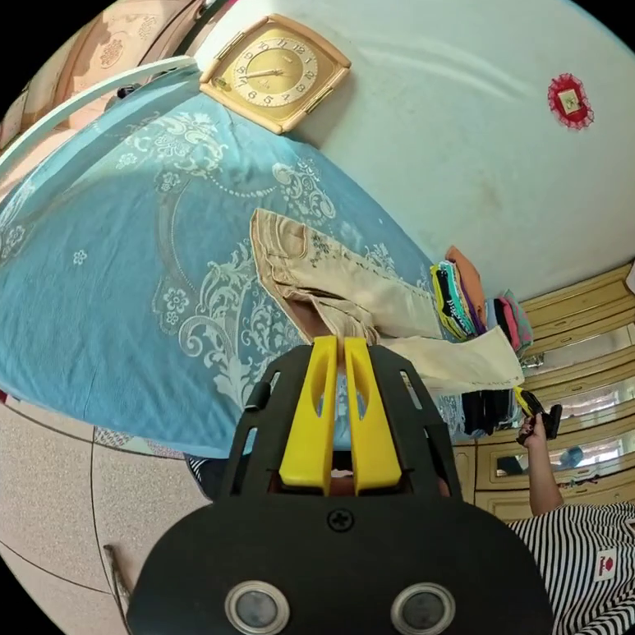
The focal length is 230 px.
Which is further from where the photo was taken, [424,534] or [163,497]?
[163,497]

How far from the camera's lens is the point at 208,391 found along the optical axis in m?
0.371

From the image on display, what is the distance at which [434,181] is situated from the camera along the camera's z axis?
1.040 m

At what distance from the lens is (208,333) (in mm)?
415

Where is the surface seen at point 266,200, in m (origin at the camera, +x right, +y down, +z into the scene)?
(-0.155, -0.347, 0.645)

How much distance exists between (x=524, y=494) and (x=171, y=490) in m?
2.472

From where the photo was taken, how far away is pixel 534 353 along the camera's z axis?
1.426 m

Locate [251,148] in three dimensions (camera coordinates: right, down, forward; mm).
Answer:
(-237, -586, 680)

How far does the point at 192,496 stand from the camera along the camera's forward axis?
0.746m

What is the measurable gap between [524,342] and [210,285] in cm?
195.3

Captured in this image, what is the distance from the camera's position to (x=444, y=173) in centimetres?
98.7

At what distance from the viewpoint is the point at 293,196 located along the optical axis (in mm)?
736

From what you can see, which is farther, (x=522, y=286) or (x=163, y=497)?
(x=522, y=286)

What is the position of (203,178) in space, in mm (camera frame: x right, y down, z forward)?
(-303, -368, 520)

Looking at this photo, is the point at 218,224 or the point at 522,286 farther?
the point at 522,286

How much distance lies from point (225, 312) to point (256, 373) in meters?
0.137

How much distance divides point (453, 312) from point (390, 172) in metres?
0.875

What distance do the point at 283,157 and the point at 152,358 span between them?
81.7 centimetres

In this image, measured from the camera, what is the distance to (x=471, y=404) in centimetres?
107.2

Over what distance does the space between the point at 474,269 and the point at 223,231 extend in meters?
1.520

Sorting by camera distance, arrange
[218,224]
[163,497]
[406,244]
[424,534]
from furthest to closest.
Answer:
[406,244], [163,497], [218,224], [424,534]

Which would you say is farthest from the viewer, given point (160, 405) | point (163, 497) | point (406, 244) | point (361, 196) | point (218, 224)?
point (406, 244)

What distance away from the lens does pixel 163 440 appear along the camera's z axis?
31.5cm
